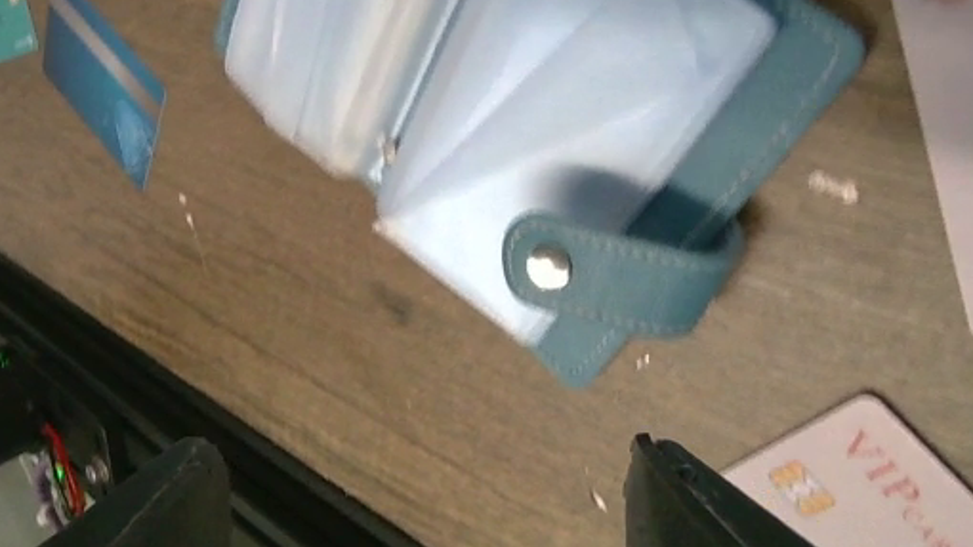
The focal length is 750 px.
Judging by the photo, are the gripper fingertips left of the card holder near [561, 86] or right of it? -> left
To get to the card holder near [561, 86] in this view, which way must the white VIP card near [849, 481] slide, left or right? -> left
Which vertical direction in the frame gets the white VIP card near [849, 481] over to the card holder near [561, 86]? -> up
Say right or left: where are the gripper jaws relative to the blue card near [90, 63] in the photo? -> right
Is the blue card near [90, 63] farther from the camera than the card holder near [561, 86]? Answer farther if so, closer if not. -> farther
Okay, so there's the blue card near [90, 63]. Is the white VIP card near [849, 481] farther from the camera than that, or closer? -> closer
Should the white VIP card near [849, 481] go down or up in the frame in order to reach the blue card near [90, 63]? -> up
